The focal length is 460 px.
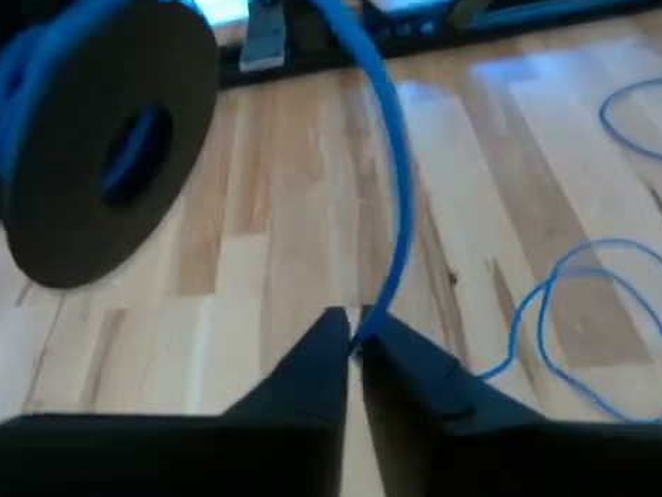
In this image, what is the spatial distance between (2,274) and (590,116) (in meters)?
0.519

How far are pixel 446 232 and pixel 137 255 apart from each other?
0.246m

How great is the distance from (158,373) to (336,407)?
27.2 cm

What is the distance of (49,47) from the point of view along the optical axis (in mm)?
68

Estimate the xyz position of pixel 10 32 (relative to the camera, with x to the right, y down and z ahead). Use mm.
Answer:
(-62, -42, 85)

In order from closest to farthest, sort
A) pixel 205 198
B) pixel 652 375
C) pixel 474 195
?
1. pixel 652 375
2. pixel 474 195
3. pixel 205 198

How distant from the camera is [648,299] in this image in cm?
28.5

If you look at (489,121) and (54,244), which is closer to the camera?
(54,244)

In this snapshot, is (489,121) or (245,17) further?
(245,17)

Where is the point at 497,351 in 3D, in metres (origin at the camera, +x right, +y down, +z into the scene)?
(0.098, 0.061, 0.279)

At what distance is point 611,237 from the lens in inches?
12.50

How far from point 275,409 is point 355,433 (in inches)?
8.56

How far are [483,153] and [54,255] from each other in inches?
14.18

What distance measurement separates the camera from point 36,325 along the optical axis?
34.1 cm

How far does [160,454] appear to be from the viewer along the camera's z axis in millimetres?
34

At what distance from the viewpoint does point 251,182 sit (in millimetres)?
406

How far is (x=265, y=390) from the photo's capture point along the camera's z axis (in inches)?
2.58

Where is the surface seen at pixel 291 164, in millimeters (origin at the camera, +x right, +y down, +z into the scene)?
(-37, -75, 414)

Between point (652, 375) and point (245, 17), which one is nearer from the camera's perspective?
point (652, 375)

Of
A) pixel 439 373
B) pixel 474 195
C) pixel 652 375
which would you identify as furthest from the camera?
pixel 474 195

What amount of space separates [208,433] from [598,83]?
19.01 inches

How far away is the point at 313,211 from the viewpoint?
14.68 inches

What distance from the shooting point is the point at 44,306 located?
351 mm
